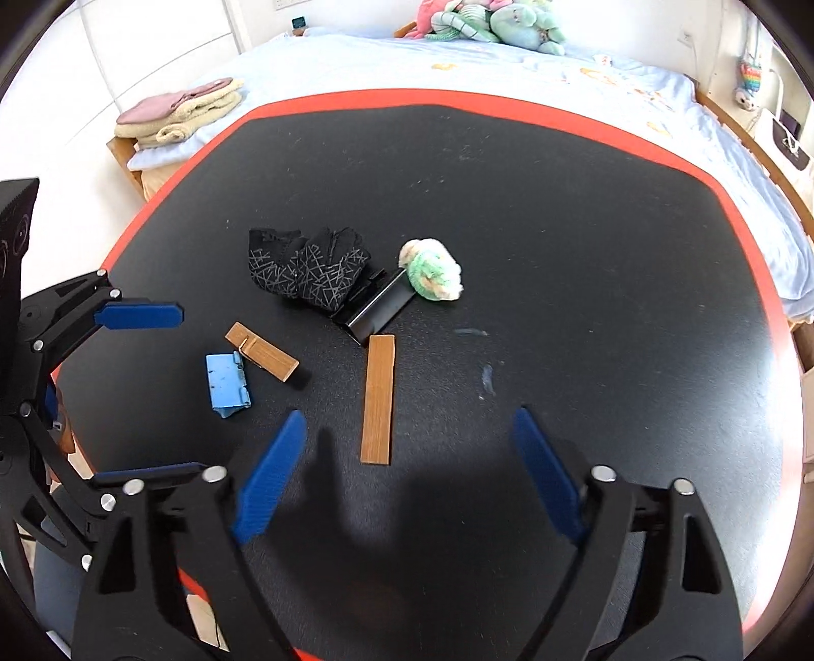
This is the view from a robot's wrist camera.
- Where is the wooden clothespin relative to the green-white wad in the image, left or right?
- Left.
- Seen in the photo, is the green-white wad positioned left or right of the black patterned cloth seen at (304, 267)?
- Right.
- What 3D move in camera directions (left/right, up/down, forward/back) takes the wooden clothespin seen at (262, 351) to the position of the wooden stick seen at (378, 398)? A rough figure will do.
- Right by 6 centimeters, down by 2 centimeters, back by 1 centimeter.
